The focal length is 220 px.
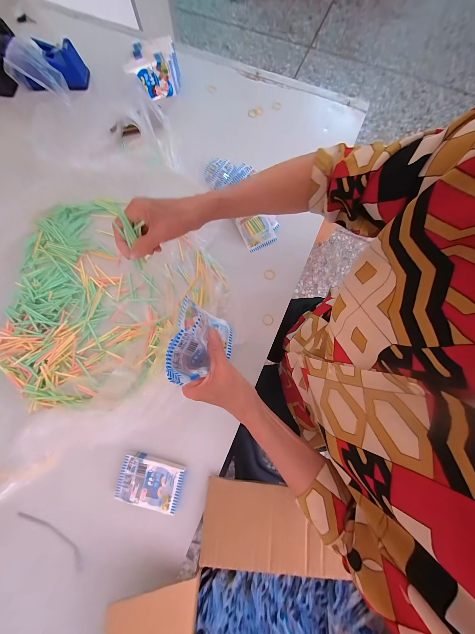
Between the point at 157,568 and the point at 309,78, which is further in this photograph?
the point at 309,78

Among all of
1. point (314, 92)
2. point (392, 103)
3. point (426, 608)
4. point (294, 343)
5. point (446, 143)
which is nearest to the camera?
point (426, 608)

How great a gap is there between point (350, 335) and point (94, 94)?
1.042 meters

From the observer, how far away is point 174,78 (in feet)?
1.778

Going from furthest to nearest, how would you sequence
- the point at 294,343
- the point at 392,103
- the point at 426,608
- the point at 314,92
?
1. the point at 392,103
2. the point at 314,92
3. the point at 294,343
4. the point at 426,608

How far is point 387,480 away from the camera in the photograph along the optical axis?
19.2 cm

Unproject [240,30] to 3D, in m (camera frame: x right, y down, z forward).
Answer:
(0.023, -2.210, 1.723)

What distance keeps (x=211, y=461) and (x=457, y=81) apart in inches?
113.41

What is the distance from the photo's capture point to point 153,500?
366 millimetres

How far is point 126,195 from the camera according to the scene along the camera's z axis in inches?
18.98

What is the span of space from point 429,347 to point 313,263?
1.069 meters

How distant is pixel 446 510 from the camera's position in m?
0.158

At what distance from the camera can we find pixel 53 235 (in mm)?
465

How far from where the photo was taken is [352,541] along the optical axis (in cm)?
23.4

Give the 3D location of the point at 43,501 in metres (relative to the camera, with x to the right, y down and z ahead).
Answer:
(-0.330, 0.313, 0.379)

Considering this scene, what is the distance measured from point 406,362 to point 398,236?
0.399ft

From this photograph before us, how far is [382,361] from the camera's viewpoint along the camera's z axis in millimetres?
222

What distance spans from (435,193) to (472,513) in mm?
237

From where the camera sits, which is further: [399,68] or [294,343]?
[399,68]

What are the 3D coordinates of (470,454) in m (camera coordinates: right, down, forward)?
(0.165, 0.097, 0.158)

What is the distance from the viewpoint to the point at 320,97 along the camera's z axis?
0.568m

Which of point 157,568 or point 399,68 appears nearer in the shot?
point 157,568

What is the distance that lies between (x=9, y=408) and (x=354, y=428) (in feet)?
1.699
